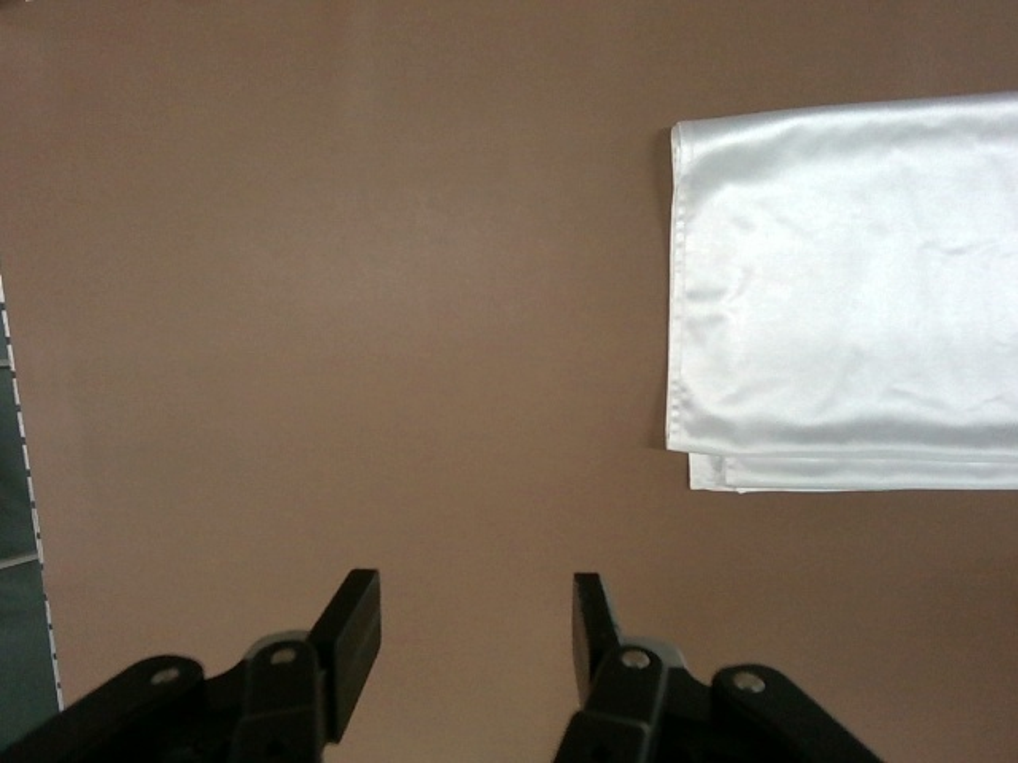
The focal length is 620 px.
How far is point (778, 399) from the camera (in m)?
0.59
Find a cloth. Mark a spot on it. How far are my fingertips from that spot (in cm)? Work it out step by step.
Where the fingertips would meet: pixel (475, 621), depth ≈ 16.4 cm
Cloth: pixel (843, 329), depth ≈ 57.8 cm
Forward = object depth - fingertip depth = 57.8 - 16.4 = 41.4 cm
Right of the fingertips ≈ 32.1 cm
Down from the fingertips ≈ -11.7 cm
Straight-line distance = √(forward² + right² + down²) = √(41.4² + 32.1² + (-11.7)²) = 53.7 cm
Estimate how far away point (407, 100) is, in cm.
60.9
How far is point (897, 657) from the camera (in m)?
0.62
